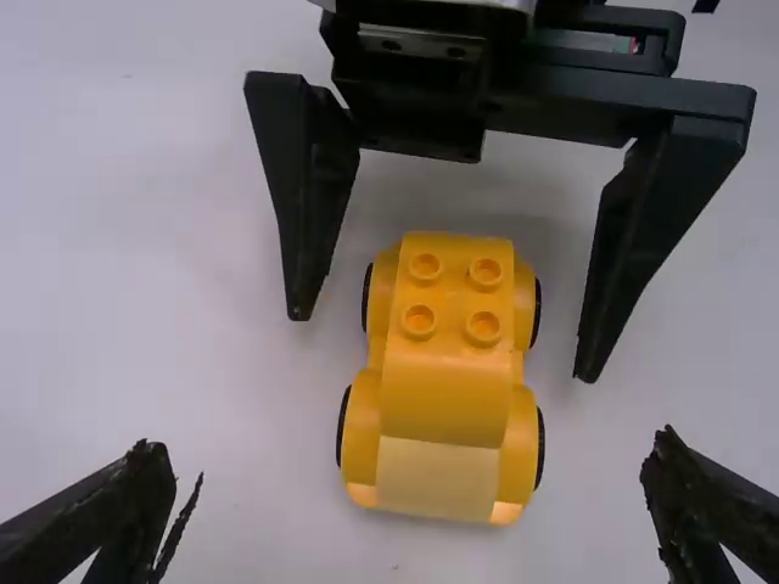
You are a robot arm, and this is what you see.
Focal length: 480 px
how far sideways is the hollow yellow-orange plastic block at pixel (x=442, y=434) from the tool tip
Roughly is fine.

right: 10 millimeters

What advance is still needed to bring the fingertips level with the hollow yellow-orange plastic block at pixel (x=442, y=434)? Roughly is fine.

about 24 millimeters

